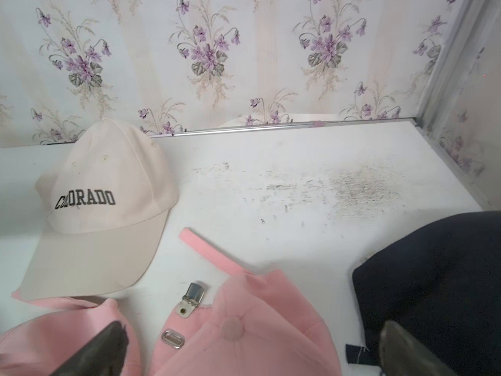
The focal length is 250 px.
Input: What's the horizontal offset of the pink strap at pixel (209, 253) from the tool tip in this view?
Output: Left 51 mm.
Input: lateral delta fingertips to the metal clip at pixel (193, 294)
Output: Left 62 mm.
Input: How far forward is the pink strap at pixel (209, 253), measured from the fingertips along where the gripper points?
Output: About 190 mm.
